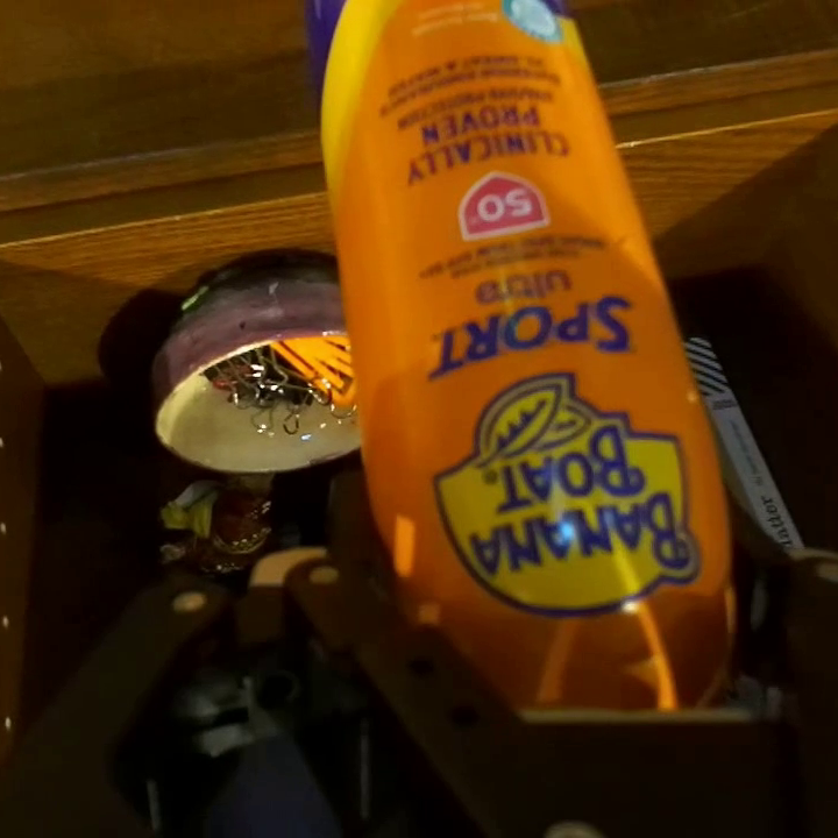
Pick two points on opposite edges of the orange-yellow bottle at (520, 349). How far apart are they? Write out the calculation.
Real size ≈ 5.4 cm
Opposite edges: (355, 371), (676, 329)
Size in the image = sqrt((676 - 355)^2 + (371 - 329)^2) = 324 px
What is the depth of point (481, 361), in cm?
13.4
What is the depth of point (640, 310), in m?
0.139
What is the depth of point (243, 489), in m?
0.450
